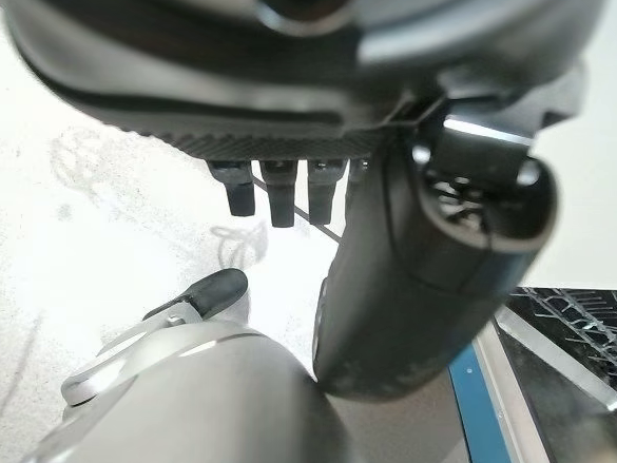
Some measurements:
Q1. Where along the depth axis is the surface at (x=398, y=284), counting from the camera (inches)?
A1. 2.2 inches

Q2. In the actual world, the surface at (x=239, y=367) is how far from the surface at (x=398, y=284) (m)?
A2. 0.076 meters

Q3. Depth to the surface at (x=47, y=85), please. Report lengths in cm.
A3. 5.9 centimeters

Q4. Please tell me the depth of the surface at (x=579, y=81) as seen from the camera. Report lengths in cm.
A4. 8.2 centimeters

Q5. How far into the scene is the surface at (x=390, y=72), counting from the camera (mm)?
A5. 51 millimeters

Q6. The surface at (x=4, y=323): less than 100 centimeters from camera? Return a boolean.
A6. true

